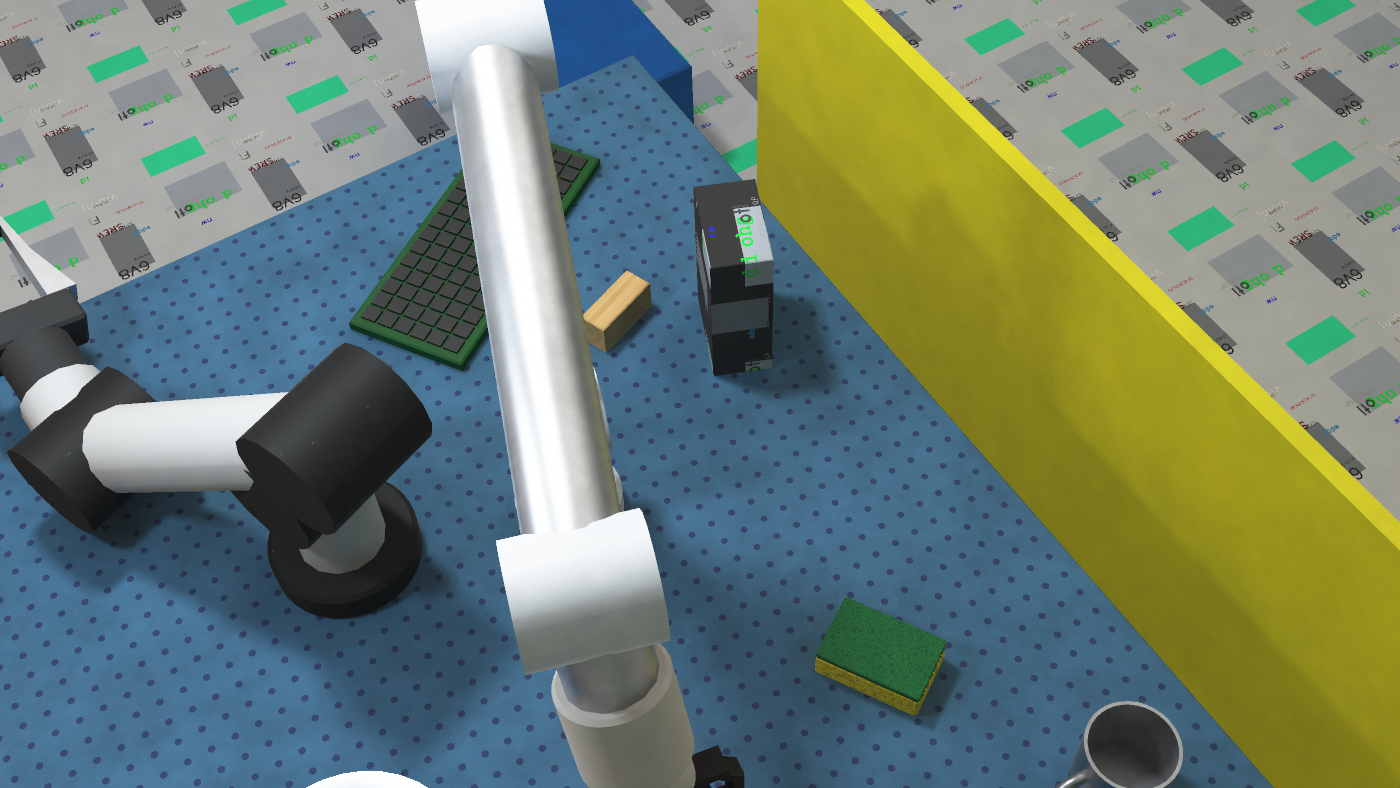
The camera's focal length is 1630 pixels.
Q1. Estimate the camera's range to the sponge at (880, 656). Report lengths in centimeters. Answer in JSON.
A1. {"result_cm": 138}

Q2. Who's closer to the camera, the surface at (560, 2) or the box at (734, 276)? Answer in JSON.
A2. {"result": "box at (734, 276)"}

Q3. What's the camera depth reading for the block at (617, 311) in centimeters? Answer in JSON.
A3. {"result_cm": 160}

